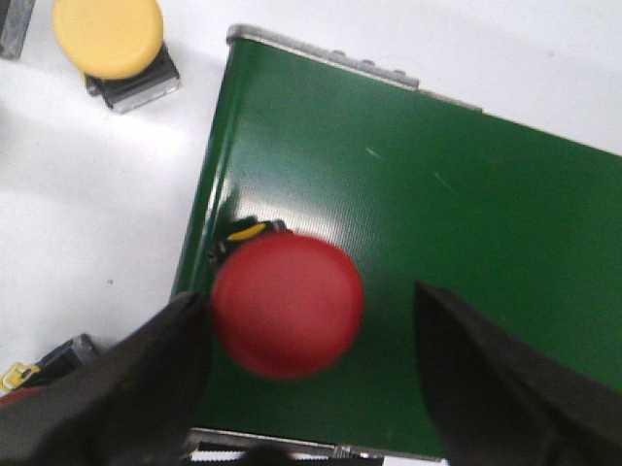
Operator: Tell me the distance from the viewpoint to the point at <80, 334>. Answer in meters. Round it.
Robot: 0.24
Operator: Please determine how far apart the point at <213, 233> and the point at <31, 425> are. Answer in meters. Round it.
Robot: 0.13
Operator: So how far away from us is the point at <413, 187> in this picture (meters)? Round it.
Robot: 0.21
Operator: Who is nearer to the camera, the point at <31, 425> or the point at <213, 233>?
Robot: point at <31, 425>
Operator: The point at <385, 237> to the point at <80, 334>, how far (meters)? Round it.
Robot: 0.16
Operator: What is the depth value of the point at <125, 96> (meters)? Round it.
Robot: 0.22
